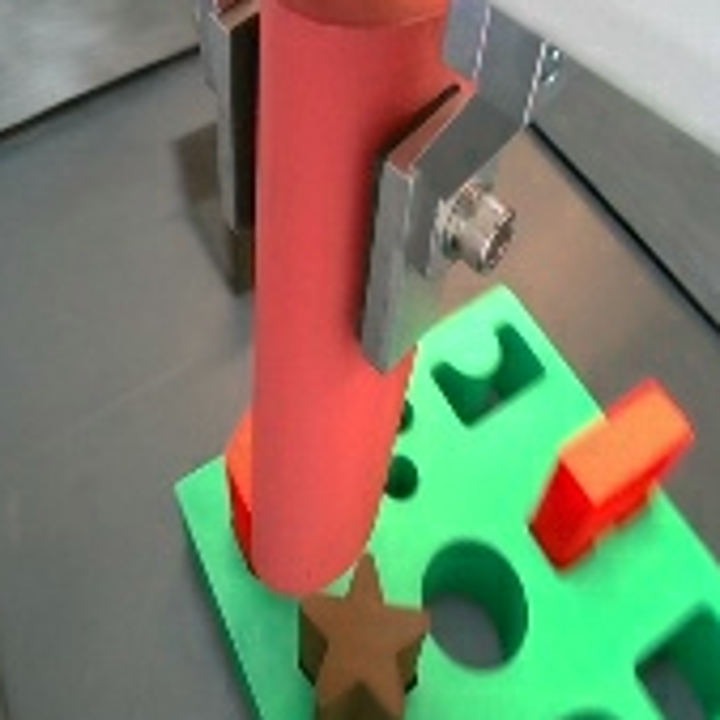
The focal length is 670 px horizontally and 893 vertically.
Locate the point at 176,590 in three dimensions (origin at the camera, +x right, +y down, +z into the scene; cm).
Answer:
(-10.7, 10.1, 37.8)

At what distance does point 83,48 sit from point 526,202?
394 millimetres

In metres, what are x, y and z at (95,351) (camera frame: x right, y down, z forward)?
(-0.187, -0.005, 0.455)

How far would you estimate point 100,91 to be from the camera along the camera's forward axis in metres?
0.593

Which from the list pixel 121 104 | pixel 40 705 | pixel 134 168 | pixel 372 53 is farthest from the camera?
pixel 121 104

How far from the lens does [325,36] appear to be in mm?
121

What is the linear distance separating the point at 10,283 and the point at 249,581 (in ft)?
0.934

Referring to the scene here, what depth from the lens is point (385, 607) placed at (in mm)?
279

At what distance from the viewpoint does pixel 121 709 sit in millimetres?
344

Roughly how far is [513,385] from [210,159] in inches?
10.42

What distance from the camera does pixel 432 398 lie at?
0.394 m

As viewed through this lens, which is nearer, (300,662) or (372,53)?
(372,53)

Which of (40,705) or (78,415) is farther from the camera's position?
(78,415)

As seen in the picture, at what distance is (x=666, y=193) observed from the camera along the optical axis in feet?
1.734

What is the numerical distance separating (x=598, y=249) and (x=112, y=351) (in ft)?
1.206

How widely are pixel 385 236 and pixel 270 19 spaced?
0.129 ft

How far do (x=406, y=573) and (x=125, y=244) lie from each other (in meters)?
0.302

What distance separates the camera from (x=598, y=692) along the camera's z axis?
0.321m

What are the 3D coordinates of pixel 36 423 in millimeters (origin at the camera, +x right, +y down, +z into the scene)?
(-216, 32, 423)

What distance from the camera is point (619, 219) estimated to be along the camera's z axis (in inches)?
21.73

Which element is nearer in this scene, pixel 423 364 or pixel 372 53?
pixel 372 53

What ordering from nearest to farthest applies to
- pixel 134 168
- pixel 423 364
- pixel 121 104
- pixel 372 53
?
pixel 372 53 → pixel 423 364 → pixel 134 168 → pixel 121 104

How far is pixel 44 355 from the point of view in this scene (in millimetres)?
449
